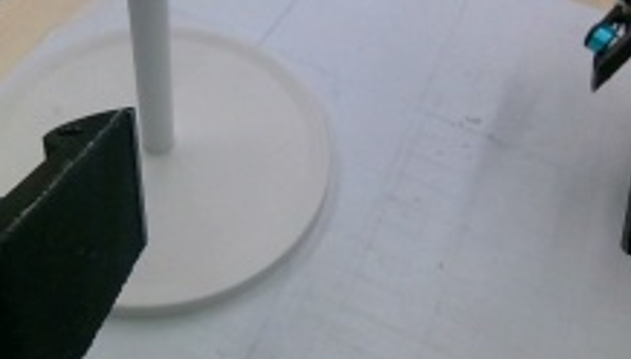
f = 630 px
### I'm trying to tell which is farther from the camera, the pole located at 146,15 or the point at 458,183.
the point at 458,183

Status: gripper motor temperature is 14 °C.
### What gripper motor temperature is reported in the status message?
14 °C.

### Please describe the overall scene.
A flat, round white base with a vertical rod stands on a whitish surface marked with faint lines. A black gripper part occupies the lower left, and further dark parts, one with a bright blue detail, appear at the right edge. Light tan areas are visible in the upper corners.

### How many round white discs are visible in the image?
There is one round white disc visible.

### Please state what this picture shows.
The picture shows a round white base with an upright white rod, resting on a pale surface between dark gripper parts.

